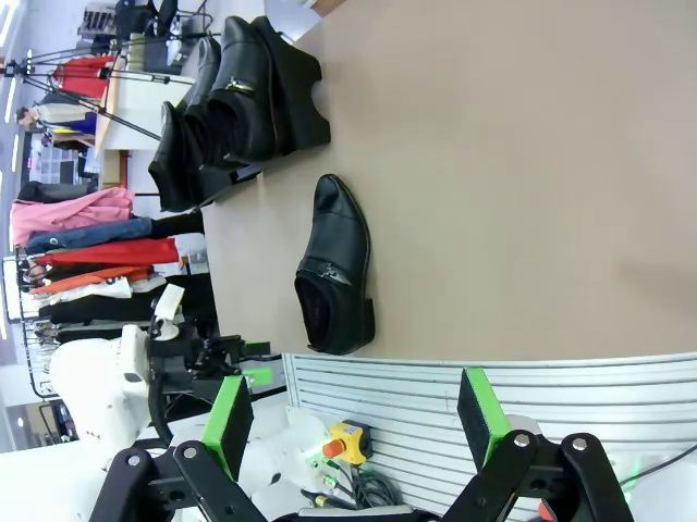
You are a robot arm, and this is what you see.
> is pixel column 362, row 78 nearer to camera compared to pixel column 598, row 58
no
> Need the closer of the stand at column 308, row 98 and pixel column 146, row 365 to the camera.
pixel column 146, row 365
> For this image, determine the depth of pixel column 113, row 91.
2477mm
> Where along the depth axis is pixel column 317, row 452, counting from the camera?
861mm
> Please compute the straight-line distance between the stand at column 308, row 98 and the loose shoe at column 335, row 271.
292mm
